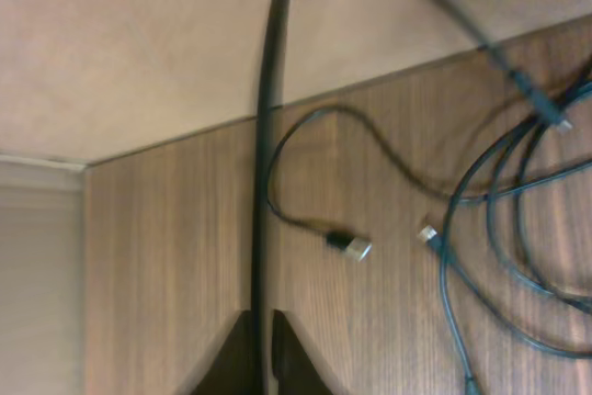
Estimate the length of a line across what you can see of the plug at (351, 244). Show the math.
Actual size: about 3.2 cm
Edges: (328, 231), (367, 253)
Size in the image = sqrt((367 - 328)^2 + (253 - 231)^2) = 45 px
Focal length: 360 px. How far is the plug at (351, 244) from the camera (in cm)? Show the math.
Distance from the camera = focal length * actual size / size in the image = 360 * 3.2 / 45 = 25.6 cm
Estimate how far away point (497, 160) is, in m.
0.205
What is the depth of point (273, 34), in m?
0.200
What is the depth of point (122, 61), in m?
0.225
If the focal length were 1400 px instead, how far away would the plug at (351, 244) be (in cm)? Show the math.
Distance from the camera = focal length * actual size / size in the image = 1400 * 3.2 / 45 = 99.6 cm
